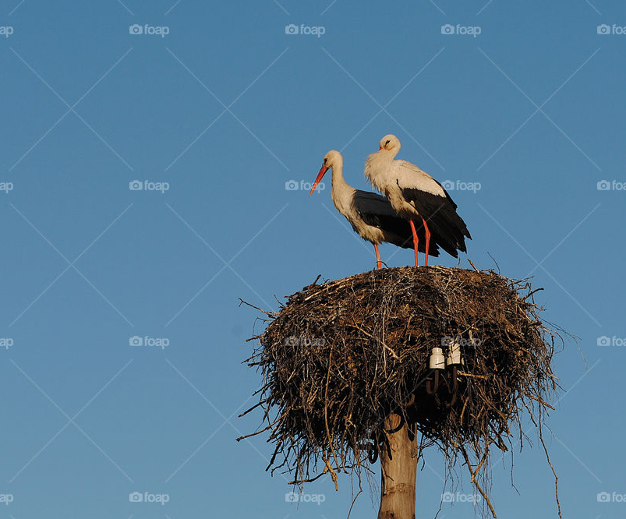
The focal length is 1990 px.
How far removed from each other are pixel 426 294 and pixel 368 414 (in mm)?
1448

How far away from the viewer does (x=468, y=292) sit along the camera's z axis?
19.0 metres

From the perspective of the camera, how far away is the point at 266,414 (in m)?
19.1

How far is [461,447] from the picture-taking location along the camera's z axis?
18.2 metres

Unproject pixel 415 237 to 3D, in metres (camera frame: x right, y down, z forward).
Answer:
(1.28, -0.28, 24.88)

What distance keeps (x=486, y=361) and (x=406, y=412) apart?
0.93 m

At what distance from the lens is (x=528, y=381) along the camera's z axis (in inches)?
717

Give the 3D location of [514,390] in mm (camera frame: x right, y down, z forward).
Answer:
(1851, 1197, 18286)

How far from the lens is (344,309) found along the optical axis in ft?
62.3

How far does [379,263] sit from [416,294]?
3239mm

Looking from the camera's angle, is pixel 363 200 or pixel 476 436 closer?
pixel 476 436

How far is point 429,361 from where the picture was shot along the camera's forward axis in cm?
1778

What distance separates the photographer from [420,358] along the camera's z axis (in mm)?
17807

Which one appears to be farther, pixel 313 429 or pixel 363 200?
pixel 363 200

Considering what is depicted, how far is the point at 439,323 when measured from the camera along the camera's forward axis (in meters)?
18.1

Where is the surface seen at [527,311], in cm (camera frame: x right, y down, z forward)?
(205, 50, 1909)

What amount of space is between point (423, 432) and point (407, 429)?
71 cm

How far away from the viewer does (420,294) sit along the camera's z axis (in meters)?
18.9

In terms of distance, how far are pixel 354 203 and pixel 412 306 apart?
7.94 metres

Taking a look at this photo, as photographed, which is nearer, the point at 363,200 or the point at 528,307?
the point at 528,307

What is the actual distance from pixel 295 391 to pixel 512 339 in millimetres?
2124
